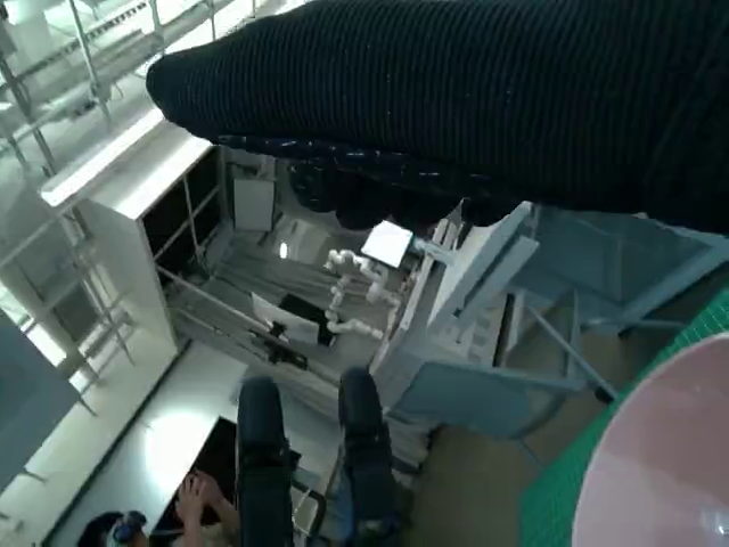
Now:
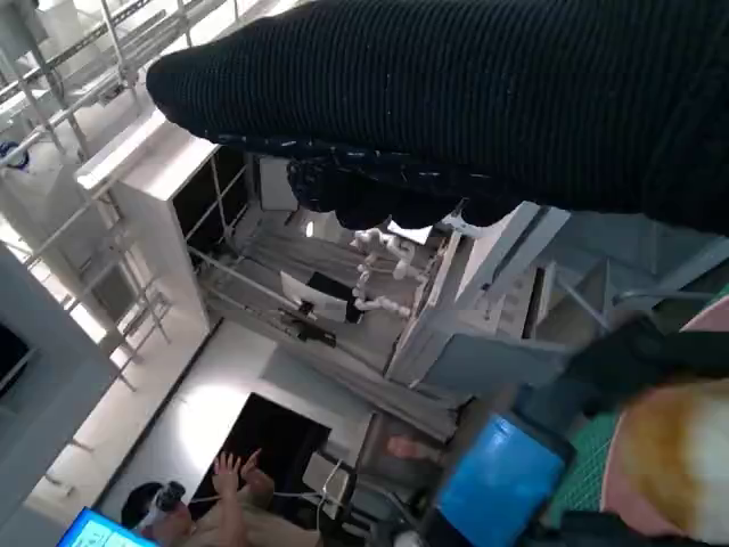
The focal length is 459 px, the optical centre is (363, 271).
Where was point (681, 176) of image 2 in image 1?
on the gripper
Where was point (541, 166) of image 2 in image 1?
on the gripper
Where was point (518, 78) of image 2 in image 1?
on the gripper
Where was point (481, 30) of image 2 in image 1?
on the gripper
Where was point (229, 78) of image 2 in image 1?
on the gripper
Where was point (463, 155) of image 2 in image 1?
on the gripper
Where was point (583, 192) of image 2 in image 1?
on the gripper
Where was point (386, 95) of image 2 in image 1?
moved
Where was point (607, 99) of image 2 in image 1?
on the gripper
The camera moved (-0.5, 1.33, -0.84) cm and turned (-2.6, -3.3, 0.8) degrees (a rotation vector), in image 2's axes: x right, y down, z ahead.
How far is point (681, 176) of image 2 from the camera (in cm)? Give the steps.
Same point in image 1: it moves with the camera, so can't triangulate
Depth by eye ≈ 6.1 cm
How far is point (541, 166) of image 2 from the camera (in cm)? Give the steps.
Same point in image 1: it moves with the camera, so can't triangulate
Depth by eye ≈ 6.7 cm
